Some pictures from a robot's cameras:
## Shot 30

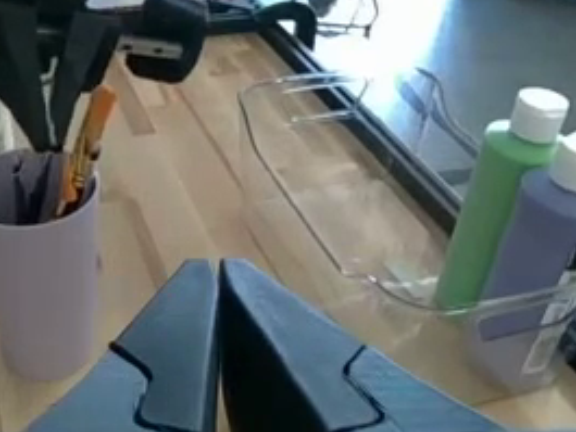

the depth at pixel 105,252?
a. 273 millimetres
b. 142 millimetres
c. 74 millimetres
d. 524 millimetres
d
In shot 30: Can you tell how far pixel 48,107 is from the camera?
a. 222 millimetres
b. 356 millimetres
b
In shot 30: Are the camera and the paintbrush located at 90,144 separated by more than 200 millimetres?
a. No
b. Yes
b
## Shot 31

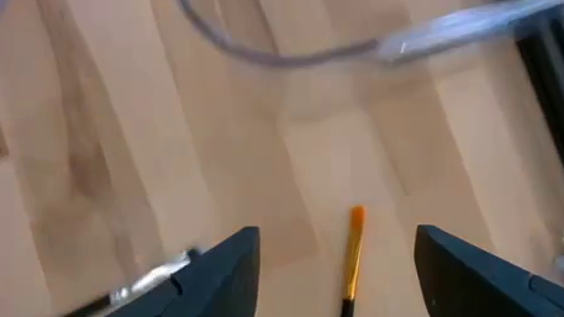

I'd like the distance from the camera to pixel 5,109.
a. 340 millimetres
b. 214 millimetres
b
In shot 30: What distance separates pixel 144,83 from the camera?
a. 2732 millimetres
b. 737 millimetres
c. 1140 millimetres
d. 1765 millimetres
b
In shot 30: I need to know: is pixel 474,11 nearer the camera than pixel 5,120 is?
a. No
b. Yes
a
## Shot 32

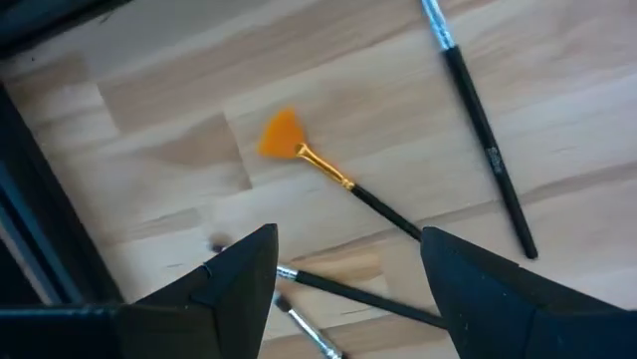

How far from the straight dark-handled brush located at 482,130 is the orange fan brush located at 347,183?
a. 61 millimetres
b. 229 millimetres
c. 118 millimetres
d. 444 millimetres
a
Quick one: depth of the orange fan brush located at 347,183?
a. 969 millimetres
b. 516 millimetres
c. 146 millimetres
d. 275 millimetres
c
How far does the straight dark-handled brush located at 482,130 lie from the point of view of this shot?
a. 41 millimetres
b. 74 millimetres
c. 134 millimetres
c
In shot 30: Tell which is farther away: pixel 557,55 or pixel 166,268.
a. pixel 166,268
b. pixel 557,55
b
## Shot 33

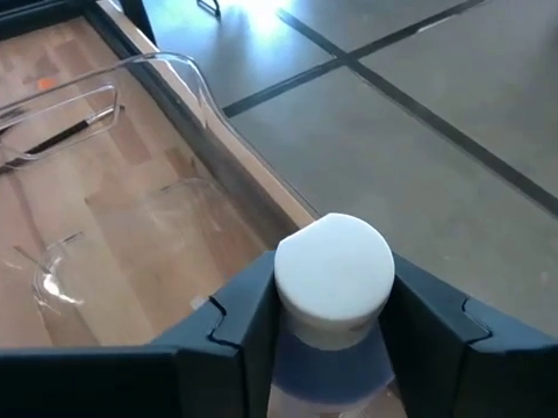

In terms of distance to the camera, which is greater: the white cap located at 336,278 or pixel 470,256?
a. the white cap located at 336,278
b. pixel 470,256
b
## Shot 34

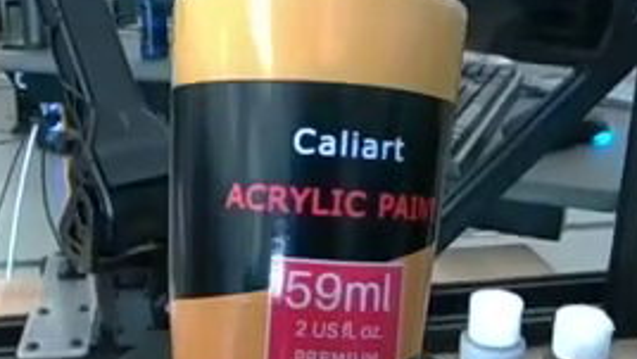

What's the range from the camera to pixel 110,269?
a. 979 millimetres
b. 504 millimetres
b
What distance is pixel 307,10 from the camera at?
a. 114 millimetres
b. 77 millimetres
b
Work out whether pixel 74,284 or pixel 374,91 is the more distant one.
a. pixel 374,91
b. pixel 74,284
b
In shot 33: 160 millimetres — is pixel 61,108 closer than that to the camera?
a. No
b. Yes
a
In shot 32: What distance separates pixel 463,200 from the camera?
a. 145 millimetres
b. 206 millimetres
a
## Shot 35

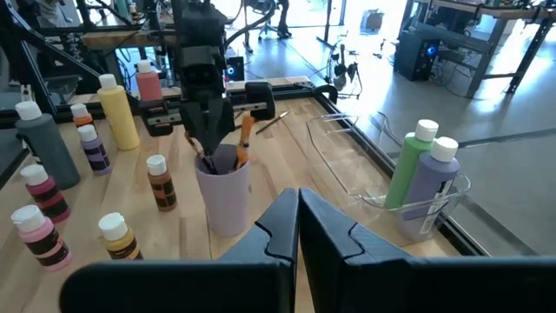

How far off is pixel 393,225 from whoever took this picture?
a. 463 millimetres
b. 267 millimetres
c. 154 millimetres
a
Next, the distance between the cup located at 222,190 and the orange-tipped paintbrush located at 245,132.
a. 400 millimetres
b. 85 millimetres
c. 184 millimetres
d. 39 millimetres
b
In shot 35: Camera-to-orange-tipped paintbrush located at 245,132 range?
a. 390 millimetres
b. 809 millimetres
a
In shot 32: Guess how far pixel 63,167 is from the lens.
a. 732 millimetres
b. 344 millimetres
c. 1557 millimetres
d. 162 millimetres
d
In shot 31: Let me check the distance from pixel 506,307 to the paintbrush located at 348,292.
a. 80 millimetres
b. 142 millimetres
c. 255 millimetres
b
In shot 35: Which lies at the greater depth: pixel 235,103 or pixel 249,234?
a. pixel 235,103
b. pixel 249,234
a
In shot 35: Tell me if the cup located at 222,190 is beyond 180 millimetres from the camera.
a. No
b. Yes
b
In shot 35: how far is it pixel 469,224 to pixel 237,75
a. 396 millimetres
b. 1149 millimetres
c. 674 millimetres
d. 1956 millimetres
d
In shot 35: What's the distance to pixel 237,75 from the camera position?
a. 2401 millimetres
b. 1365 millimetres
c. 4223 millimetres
a
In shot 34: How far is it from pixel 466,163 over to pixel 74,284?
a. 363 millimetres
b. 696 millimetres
a
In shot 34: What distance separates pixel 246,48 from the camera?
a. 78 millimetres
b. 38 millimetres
a
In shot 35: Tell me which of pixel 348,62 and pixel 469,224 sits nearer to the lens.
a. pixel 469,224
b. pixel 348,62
a
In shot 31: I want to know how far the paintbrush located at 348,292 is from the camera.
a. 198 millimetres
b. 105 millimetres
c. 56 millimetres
a
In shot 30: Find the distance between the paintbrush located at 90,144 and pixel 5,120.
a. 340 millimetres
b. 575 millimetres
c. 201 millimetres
c
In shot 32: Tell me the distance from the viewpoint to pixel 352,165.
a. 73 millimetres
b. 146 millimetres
b
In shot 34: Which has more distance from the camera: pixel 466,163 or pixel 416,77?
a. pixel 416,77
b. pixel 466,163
b
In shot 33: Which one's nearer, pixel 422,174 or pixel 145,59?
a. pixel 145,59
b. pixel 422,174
a
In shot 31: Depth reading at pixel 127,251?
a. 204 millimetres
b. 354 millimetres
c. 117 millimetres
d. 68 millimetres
a
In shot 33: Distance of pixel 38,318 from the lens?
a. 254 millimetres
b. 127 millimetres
a
